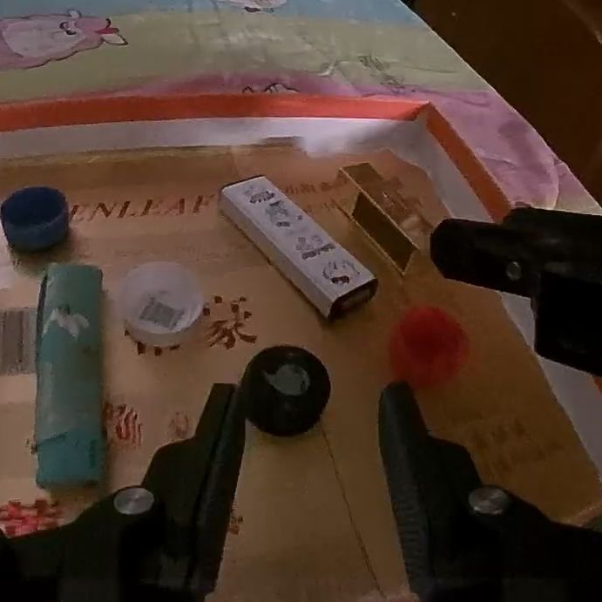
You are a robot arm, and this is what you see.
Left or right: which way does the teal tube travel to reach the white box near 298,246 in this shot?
right
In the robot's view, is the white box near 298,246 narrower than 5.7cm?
yes
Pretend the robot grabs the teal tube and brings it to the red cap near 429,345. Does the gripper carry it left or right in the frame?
right
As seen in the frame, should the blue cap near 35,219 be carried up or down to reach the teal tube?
down
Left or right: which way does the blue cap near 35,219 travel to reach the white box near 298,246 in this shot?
right
